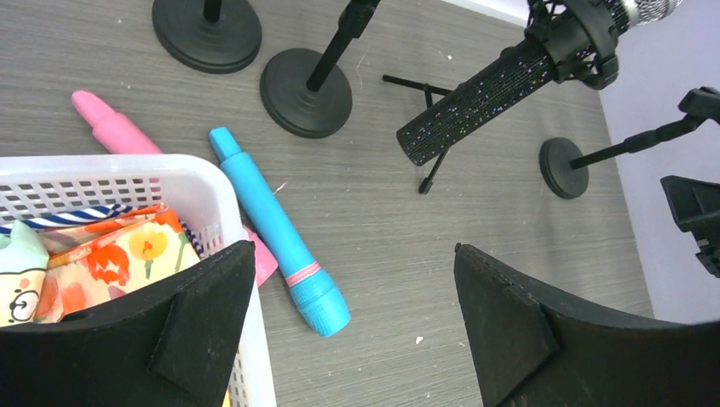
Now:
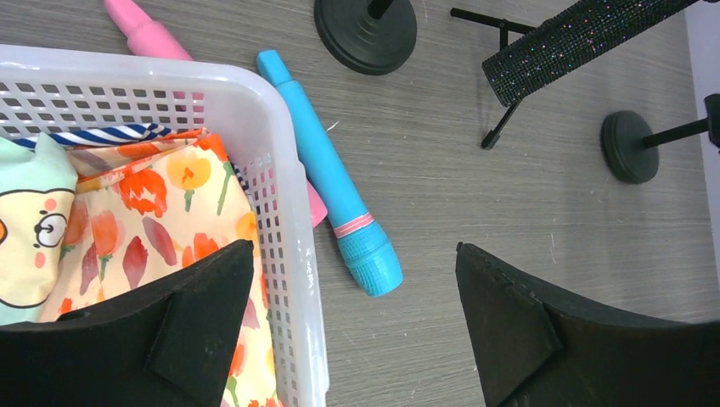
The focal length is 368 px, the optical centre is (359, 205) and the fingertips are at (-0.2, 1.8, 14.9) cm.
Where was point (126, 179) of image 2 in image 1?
[93, 253]
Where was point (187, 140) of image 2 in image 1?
[146, 215]
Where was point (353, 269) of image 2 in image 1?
[305, 313]
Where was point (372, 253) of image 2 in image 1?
[321, 297]
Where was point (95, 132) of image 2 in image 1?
[64, 216]
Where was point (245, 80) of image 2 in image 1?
[194, 165]
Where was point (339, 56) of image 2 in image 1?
[283, 125]
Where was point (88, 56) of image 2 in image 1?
[59, 159]
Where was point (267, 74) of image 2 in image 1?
[219, 148]
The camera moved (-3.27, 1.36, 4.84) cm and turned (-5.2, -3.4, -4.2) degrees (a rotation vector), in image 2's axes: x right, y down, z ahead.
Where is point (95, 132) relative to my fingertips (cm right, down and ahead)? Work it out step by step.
Same point in image 1: (64, 216)
Lens distortion: small
Without the rotation = (64, 216) rotated by (5.2, 3.4, 4.2) degrees = (98, 163)
Shift in y = 163 − 132 = 31 px
Pixels from centre = 163 − 205 = -42 px
Depth = (focal length × move down − pixels from centre × move ahead) / shift = (368 × 1.36 − (-42) × 4.84) / 31 = (500.48 − (-203.28)) / 31 = 703.76 / 31 = 22.7 cm
Right of the camera ≈ -16.5 cm
Down from the camera ≈ -4.6 cm
From the fingertips = (right, down, depth) − fingertips = (-16.5, -4.6, 22.7) − (-0.2, 1.8, 14.9) = (-16.3, -6.4, 7.8) cm
Between the fingers? no
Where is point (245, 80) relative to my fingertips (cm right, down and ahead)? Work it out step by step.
Same point in image 1: (194, 165)
Lens distortion: small
Without the rotation = (194, 165) rotated by (5.2, 3.4, 4.2) degrees = (222, 121)
Shift in y = 121 − 80 = 41 px
Pixels from centre = 121 − 205 = -84 px
Depth = (focal length × move down − pixels from centre × move ahead) / shift = (368 × 1.36 − (-84) × 4.84) / 41 = (500.48 − (-406.56)) / 41 = 907.04 / 41 = 22.1 cm
Right of the camera = (x − centre x) × depth / focal length = (245 − 359) × 22.1 / 368 = -6.8 cm
Down from the camera = (y − centre y) × depth / focal length = (80 − 205) × 22.1 / 368 = -7.5 cm
From the fingertips = (right, down, depth) − fingertips = (-6.8, -7.5, 22.1) − (-0.2, 1.8, 14.9) = (-6.6, -9.3, 7.2) cm
Between the fingers? no
